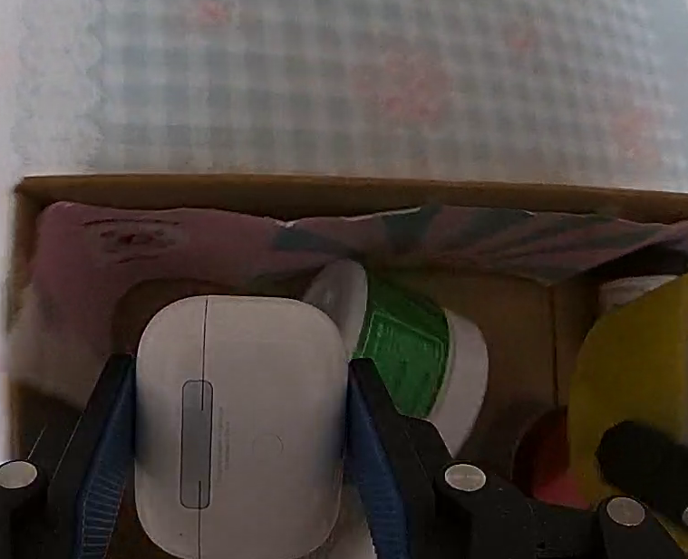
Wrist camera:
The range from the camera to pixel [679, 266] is 9.2 in.
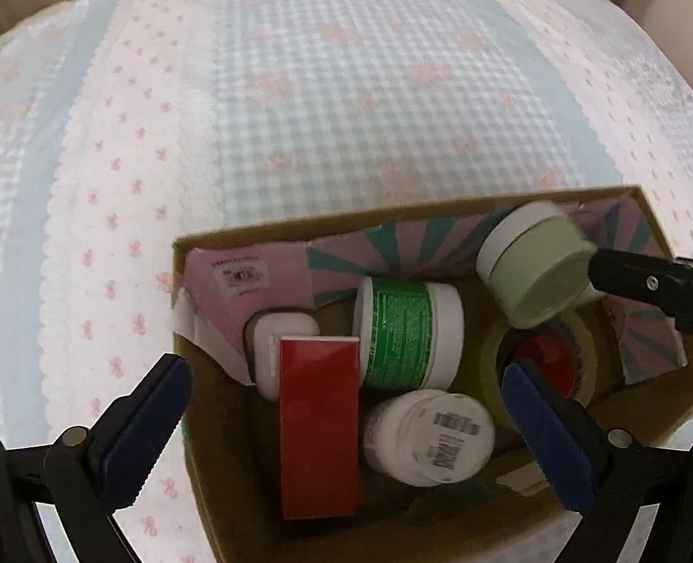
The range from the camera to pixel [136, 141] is 11.0 in.
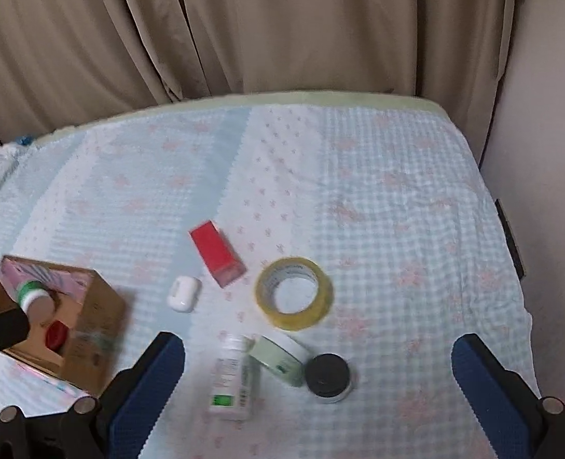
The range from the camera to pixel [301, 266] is 16.7 in.
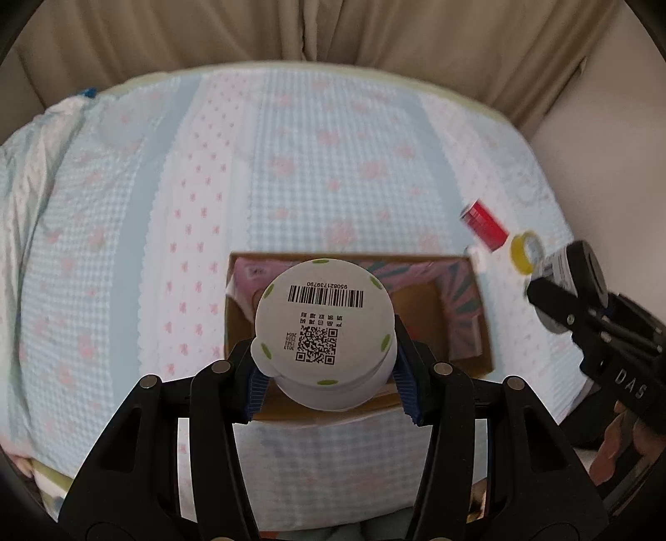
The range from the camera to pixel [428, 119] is 21.7 in.
